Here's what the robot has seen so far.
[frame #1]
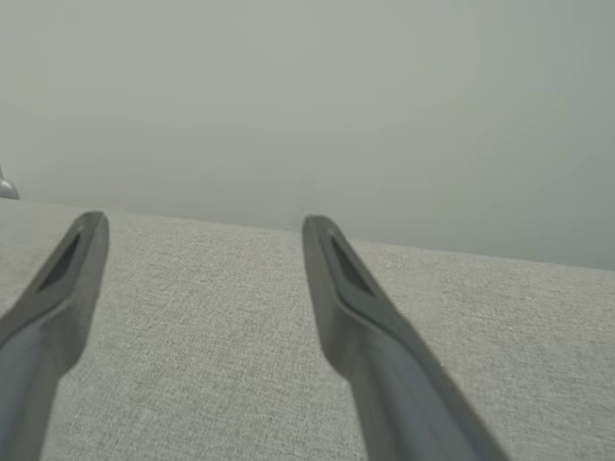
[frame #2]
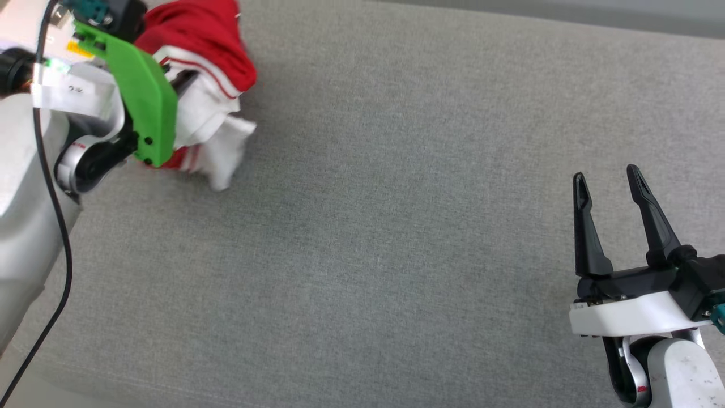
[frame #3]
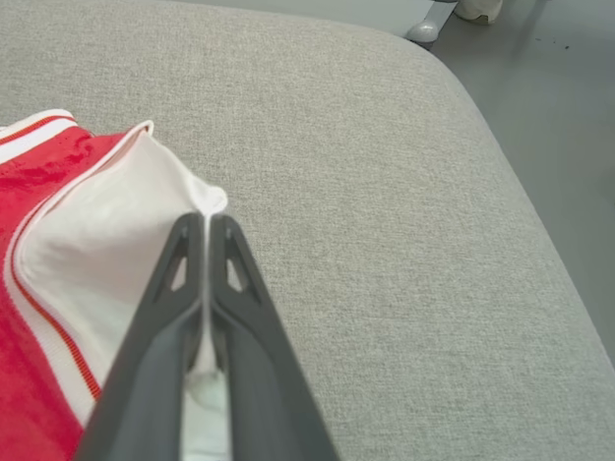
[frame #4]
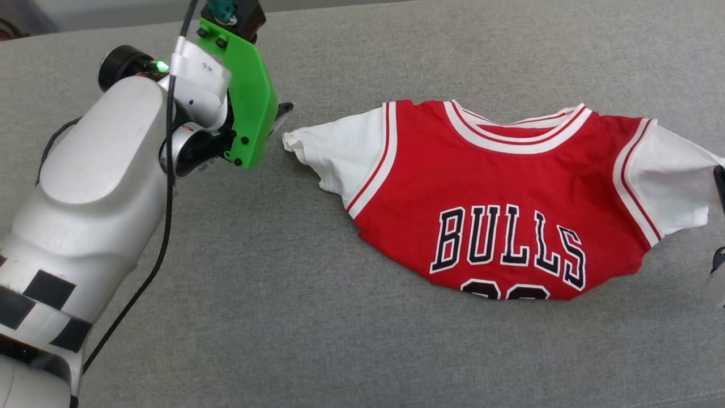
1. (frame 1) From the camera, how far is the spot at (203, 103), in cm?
58.2 centimeters
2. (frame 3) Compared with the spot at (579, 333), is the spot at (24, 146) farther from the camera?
No
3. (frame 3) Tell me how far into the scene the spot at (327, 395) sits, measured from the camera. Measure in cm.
22.1 centimeters
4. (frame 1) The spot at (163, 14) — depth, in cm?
52.8 centimeters
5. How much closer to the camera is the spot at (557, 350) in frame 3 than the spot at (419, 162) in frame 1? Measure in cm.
28.3 centimeters
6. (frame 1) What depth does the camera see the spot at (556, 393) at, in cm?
26.3 centimeters
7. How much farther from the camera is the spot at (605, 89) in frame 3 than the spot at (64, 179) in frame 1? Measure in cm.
52.9 centimeters
